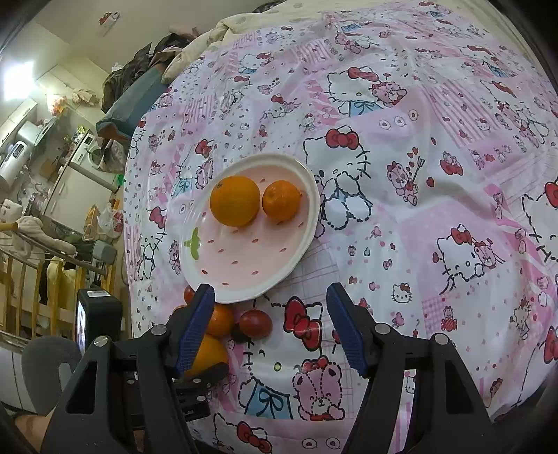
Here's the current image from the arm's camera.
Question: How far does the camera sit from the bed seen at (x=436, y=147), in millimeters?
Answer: 170 millimeters

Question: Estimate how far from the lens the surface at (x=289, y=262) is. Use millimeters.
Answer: 202 millimeters

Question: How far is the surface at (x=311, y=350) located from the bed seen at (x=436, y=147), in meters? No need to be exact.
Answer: 0.24 meters

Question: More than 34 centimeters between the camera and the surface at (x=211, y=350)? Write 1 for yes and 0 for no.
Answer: 0

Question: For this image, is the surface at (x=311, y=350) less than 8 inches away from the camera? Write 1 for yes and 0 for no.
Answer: 1

